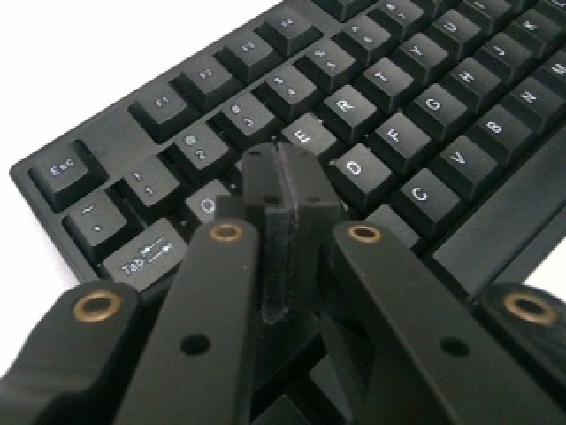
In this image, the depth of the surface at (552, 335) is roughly 0.059 meters.
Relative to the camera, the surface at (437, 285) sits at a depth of 0.064 meters.
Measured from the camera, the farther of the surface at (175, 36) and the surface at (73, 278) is the surface at (175, 36).
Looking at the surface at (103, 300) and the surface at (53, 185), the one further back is the surface at (53, 185).
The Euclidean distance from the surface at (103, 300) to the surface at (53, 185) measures 0.066 meters.
